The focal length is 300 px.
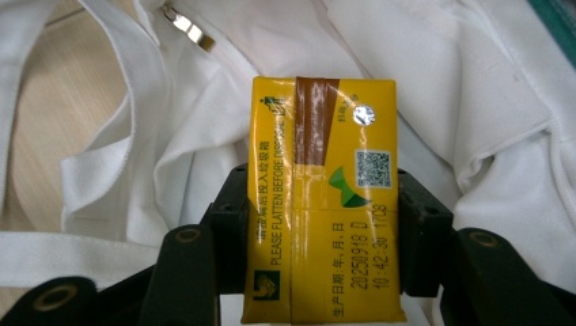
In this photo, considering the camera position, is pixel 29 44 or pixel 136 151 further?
pixel 29 44

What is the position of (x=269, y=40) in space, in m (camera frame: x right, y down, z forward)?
(-0.011, -0.077, 0.184)

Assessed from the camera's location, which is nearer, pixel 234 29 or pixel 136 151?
pixel 136 151

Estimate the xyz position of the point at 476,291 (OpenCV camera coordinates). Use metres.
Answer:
(0.034, 0.023, 0.052)

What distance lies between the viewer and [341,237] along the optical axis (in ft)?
0.229

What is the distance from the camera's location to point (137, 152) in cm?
14.3

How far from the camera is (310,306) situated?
0.223 ft

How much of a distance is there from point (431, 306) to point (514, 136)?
112 mm

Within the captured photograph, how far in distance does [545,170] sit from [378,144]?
14.1 cm

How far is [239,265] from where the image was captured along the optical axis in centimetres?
6.9

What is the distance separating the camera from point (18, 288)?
0.172m

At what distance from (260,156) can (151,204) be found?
0.355 feet

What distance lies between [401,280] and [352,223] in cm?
1.9

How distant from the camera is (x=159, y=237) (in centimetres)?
15.7

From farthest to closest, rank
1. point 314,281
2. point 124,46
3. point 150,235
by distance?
point 150,235 > point 124,46 > point 314,281

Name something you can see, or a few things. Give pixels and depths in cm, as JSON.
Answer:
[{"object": "crumpled white cloth bag", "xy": [476, 102], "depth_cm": 15.3}, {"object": "yellow drink carton", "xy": [322, 197], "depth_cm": 7.0}]

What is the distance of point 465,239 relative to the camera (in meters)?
0.062

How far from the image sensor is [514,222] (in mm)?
157
